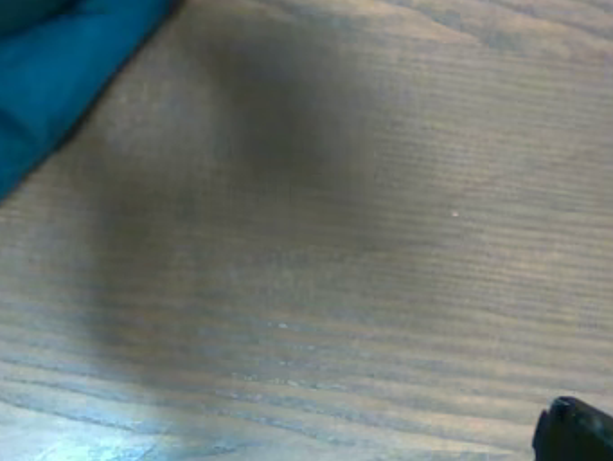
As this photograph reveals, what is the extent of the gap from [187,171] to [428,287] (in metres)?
0.112

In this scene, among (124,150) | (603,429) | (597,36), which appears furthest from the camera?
(597,36)

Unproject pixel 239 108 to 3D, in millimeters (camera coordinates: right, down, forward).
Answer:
(-29, -53, 251)

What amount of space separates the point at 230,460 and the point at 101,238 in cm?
10.0

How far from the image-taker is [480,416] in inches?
9.60

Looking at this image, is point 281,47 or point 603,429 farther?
point 281,47

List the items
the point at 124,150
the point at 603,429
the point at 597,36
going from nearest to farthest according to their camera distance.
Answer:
1. the point at 603,429
2. the point at 124,150
3. the point at 597,36

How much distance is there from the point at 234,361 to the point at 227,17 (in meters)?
0.150

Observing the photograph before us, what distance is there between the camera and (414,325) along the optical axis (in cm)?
24.7

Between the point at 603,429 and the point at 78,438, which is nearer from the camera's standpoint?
the point at 603,429

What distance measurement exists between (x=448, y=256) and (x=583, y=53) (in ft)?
0.411

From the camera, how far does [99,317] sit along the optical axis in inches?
8.78

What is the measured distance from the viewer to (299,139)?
254mm

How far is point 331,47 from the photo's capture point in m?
0.265

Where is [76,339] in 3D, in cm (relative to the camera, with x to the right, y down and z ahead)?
(-8.9, 4.2, 22.0)

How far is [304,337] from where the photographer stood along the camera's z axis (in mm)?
237

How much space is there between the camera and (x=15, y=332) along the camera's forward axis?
0.709 ft

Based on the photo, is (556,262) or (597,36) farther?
(597,36)

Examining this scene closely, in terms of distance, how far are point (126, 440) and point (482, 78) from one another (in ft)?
0.721

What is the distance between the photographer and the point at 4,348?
0.703 feet

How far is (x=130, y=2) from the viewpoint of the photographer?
0.210 metres

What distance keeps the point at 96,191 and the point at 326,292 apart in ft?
0.337

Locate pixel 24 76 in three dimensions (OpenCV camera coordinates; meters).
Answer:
(-0.097, -0.053, 0.192)
